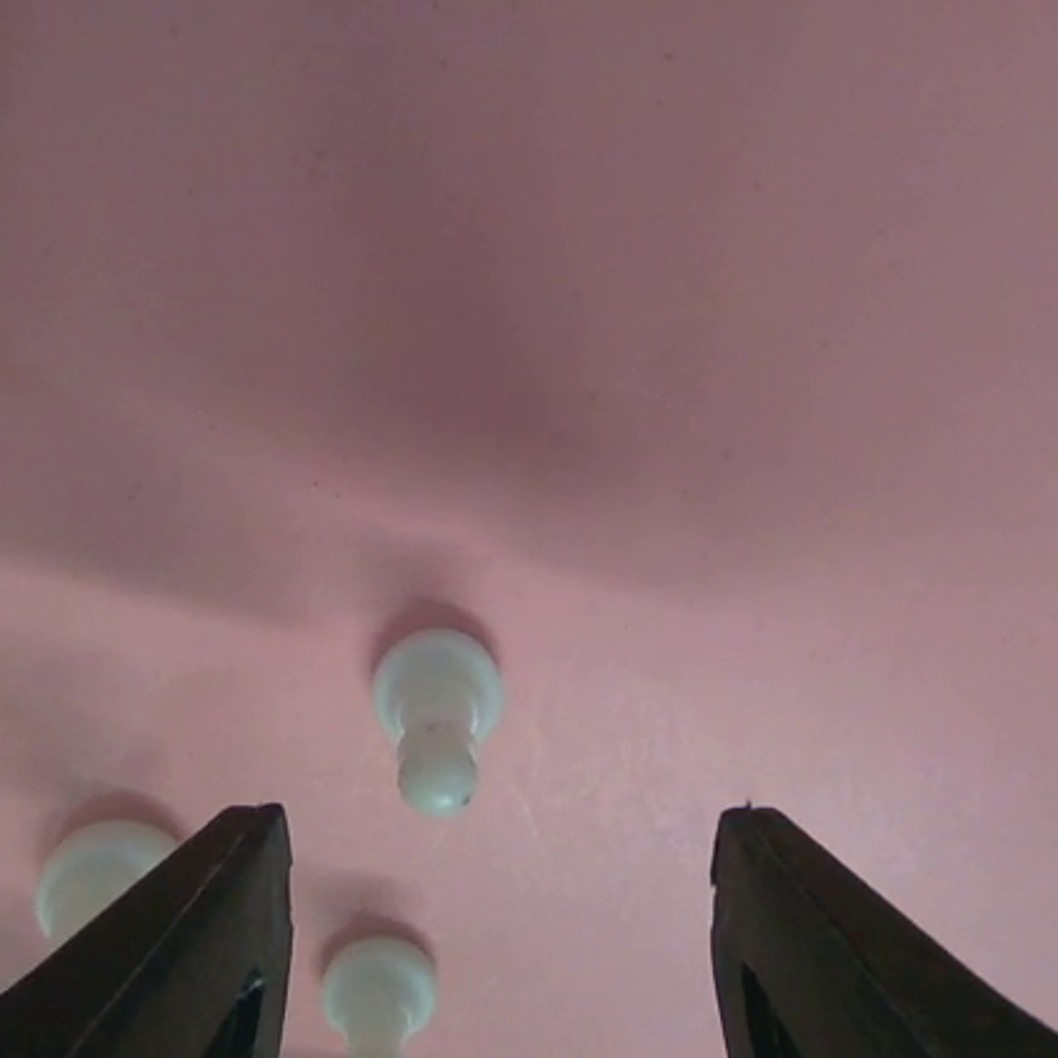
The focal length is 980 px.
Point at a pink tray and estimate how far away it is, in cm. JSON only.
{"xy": [771, 311], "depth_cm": 10.8}
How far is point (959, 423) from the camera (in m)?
0.113
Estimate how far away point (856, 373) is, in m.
0.111
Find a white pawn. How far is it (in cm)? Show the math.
Location: (438, 684)
Endpoints: (383, 724), (496, 724)
Span in pixels = 496 - 383 = 113 px
Real span ~ 1.4 cm
Distance = focal length * real span / span in pixels = 980 * 1.4 / 113 = 12.1 cm
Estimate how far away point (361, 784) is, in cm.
12.5
